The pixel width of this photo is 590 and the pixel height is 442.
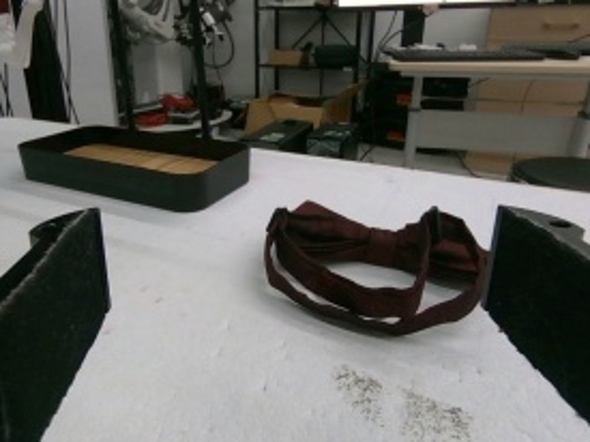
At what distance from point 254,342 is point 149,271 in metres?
0.087

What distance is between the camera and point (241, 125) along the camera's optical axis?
324.6 cm

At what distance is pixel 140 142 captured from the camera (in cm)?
45.3

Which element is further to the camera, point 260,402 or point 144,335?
point 144,335

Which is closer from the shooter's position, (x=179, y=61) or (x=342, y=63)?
(x=342, y=63)

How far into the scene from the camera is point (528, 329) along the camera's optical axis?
93 mm

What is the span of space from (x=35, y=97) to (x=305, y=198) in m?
1.315

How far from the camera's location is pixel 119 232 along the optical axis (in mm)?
306

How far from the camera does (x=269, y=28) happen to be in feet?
10.997

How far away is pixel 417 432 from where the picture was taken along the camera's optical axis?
169mm

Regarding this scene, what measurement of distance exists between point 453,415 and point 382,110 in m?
2.847

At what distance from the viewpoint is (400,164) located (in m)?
2.644

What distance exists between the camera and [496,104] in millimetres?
2380

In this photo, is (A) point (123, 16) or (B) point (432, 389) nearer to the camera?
(B) point (432, 389)

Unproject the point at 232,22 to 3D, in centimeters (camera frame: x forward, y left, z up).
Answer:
(330.8, 45.2, 143.3)

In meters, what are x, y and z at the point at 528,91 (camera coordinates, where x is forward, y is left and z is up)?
(2.294, -1.089, 0.611)

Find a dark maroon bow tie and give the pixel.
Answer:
[376, 262]

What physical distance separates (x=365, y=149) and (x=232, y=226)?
2687 millimetres
